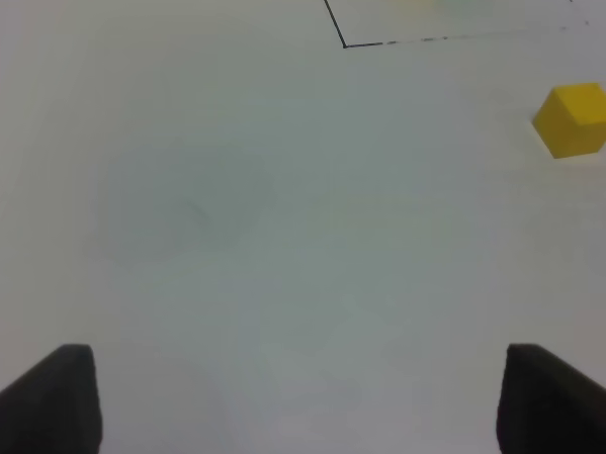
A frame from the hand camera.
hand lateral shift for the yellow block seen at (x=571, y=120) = right by 19.9 centimetres
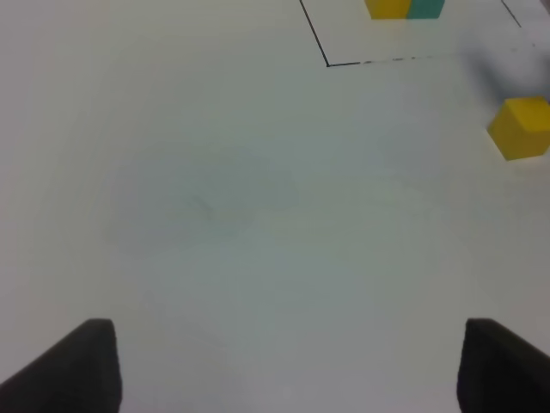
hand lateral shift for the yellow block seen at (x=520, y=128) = right by 20.0 centimetres
